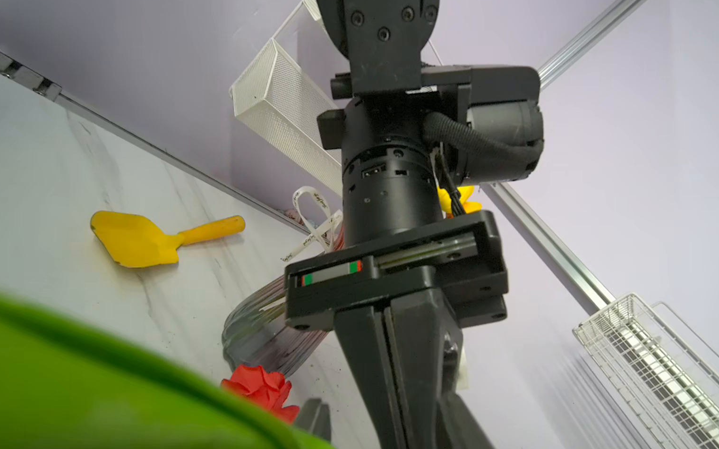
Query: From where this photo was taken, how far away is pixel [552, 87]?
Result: Depth: 722 millimetres.
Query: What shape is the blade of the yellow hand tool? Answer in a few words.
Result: Broad, tapering to a blunt tip
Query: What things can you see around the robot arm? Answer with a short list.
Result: Yellow trowel, clear vase, red flower, white baskets, green object
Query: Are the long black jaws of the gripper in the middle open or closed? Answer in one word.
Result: Closed
